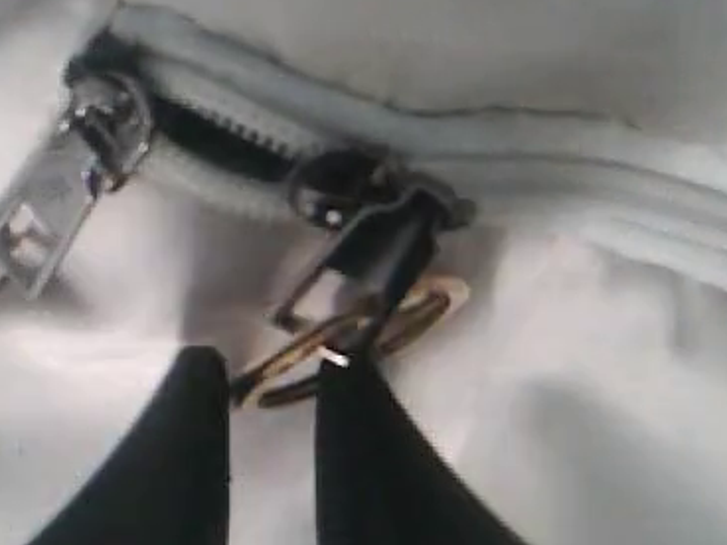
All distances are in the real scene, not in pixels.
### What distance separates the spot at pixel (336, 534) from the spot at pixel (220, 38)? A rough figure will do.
Approximately 6 centimetres.

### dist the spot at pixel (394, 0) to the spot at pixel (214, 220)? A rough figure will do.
Approximately 3 centimetres.

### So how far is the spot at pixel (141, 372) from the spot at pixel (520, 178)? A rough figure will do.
Approximately 5 centimetres.

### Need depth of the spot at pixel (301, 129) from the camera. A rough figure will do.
Approximately 12 centimetres.

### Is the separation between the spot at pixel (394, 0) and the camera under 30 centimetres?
Yes.

